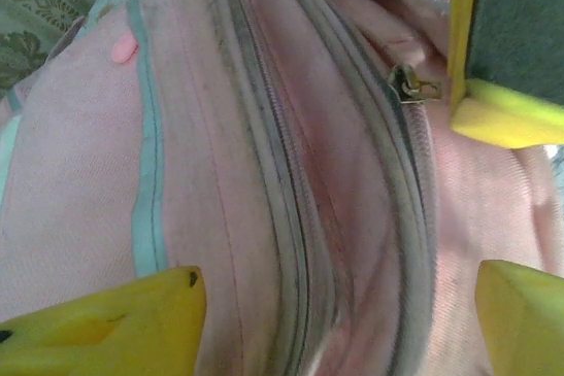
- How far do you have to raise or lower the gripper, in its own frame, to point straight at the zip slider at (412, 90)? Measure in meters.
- 0.035 meters up.
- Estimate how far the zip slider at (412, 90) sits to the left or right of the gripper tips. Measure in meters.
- 0.020 meters to the right.
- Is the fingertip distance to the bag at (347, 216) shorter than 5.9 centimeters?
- Yes.
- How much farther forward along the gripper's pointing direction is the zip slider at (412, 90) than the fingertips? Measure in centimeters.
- 3.7 centimeters.
